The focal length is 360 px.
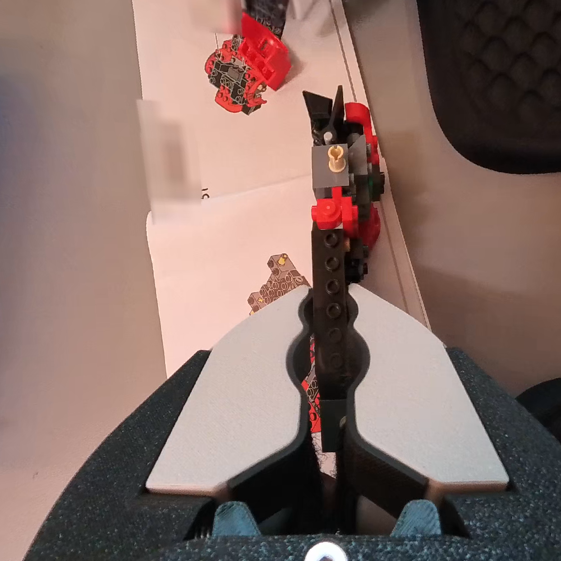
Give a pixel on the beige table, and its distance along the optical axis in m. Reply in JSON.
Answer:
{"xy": [25, 209], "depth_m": 0.234}

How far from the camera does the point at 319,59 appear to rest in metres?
0.221

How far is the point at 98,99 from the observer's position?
24.8 cm

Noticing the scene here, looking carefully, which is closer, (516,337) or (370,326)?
(370,326)

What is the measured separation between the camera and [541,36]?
0.579 ft

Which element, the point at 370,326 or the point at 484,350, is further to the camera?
the point at 484,350

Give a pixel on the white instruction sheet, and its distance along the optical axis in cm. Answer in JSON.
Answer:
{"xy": [250, 143], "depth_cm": 21.4}

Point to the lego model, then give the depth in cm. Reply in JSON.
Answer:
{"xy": [334, 209], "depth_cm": 11.8}

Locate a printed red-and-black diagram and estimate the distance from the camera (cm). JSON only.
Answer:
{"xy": [229, 77], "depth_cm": 23.1}

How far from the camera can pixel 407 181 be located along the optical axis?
7.46 inches

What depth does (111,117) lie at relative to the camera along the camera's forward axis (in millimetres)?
242

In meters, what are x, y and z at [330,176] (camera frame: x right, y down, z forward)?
(0.019, -0.035, 0.130)

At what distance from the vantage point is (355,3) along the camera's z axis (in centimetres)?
23.0

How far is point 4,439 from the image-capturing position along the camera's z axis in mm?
194

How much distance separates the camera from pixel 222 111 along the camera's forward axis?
0.225 metres

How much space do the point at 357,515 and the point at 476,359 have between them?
88mm

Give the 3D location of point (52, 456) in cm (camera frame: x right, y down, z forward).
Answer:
(-10.9, 8.7, 18.6)

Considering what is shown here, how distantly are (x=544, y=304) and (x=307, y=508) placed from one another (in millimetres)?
144

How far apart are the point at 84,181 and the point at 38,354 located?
9.9cm

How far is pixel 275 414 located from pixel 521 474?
0.048 metres
